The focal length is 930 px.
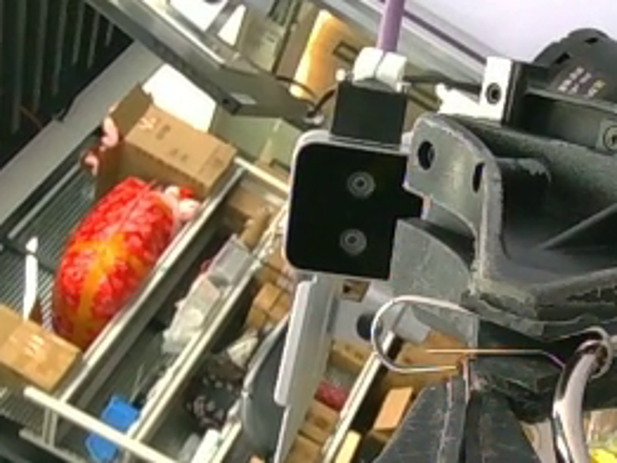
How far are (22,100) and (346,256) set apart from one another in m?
4.072

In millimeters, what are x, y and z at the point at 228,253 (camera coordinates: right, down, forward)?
(-324, 99, 4040)

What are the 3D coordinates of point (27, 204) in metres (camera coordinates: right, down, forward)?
(-1.167, -0.106, 4.217)

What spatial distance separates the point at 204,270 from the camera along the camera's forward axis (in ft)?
13.227

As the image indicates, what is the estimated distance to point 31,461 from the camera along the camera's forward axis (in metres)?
3.814

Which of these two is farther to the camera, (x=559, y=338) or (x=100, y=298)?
(x=100, y=298)

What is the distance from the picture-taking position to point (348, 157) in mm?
280

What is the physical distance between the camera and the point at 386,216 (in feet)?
0.930

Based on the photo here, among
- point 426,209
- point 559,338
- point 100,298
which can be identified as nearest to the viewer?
point 559,338

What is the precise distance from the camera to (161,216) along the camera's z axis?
13.079 feet

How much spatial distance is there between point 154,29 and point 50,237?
364.7cm

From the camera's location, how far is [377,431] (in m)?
3.611

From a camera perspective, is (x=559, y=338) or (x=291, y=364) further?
(x=291, y=364)

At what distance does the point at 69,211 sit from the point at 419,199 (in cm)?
407.7

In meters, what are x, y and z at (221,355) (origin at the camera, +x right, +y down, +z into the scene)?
(-0.344, 0.510, 3.882)

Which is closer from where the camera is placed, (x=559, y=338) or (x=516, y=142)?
(x=559, y=338)

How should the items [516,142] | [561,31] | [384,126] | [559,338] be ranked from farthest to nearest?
[561,31] → [384,126] → [516,142] → [559,338]

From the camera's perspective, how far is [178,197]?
13.500 feet

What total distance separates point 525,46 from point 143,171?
360.7 centimetres

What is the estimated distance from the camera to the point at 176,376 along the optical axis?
3.735 m

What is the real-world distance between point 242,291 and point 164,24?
3.262 m

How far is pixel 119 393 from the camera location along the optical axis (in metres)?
3.763

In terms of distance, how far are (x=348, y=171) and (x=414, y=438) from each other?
0.172 meters
